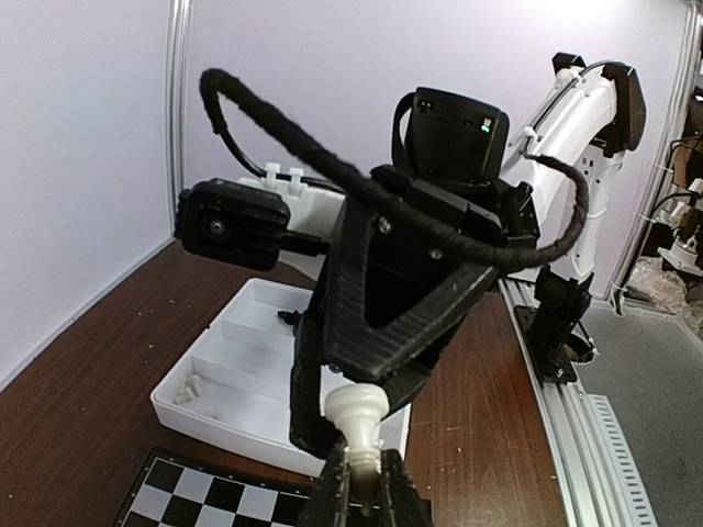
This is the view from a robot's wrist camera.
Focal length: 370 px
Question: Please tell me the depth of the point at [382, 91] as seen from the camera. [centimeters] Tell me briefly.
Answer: 62.0 centimeters.

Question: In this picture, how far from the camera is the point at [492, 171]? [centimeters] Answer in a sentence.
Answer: It's about 23.0 centimeters away.

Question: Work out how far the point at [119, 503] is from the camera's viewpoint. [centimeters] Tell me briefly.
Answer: Roughly 25.4 centimeters from the viewpoint.

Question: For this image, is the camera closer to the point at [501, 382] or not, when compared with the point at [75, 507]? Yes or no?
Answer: No

